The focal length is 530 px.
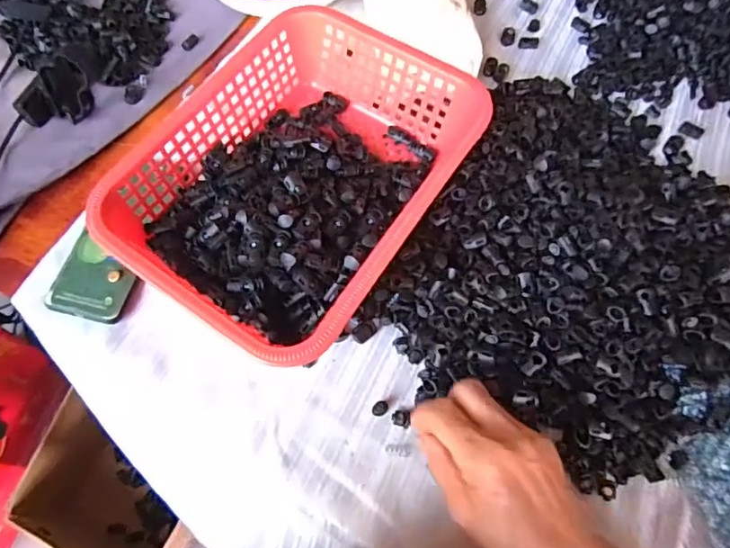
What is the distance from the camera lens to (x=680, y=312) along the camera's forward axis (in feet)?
1.34

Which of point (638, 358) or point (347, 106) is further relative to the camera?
point (347, 106)

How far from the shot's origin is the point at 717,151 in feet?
1.70

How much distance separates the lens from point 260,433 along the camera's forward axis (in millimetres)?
401

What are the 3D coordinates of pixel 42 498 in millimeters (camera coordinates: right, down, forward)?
(-450, 310, 709)

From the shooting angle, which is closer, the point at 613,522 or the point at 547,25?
the point at 613,522

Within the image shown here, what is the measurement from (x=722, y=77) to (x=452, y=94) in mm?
283

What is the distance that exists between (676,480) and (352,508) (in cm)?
22.6

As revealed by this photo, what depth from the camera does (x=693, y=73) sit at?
1.803 ft

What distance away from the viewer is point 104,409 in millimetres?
432

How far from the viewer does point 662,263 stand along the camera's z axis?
1.391 ft

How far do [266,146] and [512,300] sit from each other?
247 mm

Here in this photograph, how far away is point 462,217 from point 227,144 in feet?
0.73

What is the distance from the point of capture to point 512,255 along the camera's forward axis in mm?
434

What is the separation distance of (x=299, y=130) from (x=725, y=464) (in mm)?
418

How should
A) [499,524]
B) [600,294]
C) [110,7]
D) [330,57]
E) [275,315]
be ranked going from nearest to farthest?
[499,524]
[275,315]
[600,294]
[330,57]
[110,7]

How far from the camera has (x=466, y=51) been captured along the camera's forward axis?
0.51 metres

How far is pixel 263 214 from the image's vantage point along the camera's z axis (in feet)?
1.35

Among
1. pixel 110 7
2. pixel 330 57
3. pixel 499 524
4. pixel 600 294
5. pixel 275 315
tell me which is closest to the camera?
pixel 499 524

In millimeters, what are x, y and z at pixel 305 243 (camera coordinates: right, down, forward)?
(-48, -24, 394)

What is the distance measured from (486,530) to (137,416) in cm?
27.9

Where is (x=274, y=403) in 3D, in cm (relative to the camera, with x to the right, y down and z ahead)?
(-7.3, 9.9, 41.1)

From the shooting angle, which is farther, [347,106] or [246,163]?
[347,106]
